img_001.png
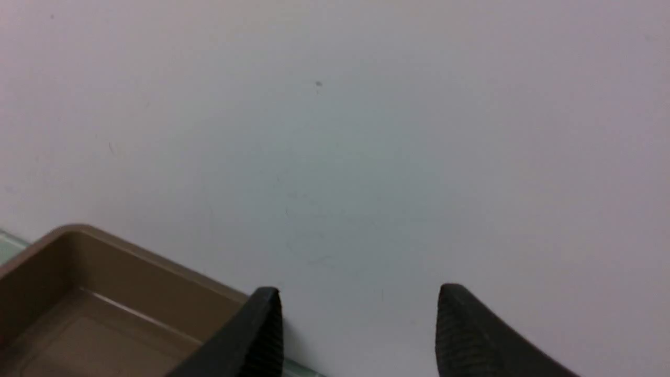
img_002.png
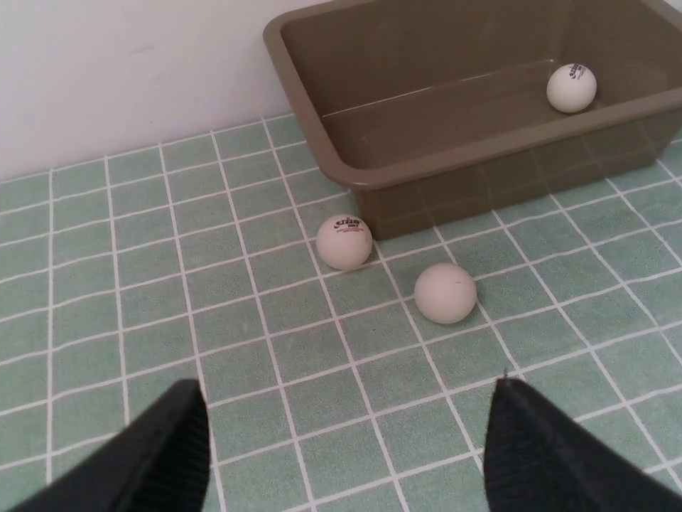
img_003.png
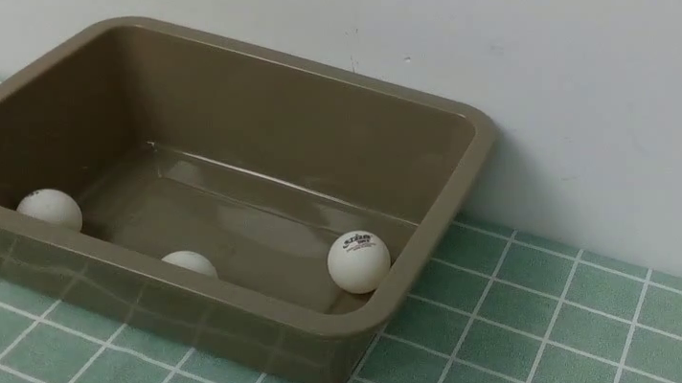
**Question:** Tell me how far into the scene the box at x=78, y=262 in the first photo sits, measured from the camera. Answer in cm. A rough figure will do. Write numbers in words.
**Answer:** Fifty-eight centimetres.

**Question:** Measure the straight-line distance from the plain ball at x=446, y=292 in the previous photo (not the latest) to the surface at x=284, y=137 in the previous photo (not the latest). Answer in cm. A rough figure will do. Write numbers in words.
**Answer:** Twenty-five centimetres.

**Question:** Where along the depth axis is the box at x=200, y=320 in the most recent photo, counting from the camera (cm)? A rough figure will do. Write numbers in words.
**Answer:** Forty-nine centimetres.

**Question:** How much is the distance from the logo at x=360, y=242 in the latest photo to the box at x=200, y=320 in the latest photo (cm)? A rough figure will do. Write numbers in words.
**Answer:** Twelve centimetres.

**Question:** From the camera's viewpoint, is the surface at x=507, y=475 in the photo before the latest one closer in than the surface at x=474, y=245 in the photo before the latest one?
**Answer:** Yes.

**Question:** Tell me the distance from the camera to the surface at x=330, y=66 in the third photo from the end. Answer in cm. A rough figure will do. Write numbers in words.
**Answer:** Thirty-eight centimetres.

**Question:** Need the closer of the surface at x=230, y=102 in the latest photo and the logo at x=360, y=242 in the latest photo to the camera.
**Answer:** The logo at x=360, y=242 in the latest photo.

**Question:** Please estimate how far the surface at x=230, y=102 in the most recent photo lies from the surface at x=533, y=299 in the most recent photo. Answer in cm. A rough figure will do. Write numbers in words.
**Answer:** Twenty-six centimetres.

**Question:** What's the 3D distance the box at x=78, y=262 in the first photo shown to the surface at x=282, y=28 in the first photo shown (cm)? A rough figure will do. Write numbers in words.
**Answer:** Forty-one centimetres.

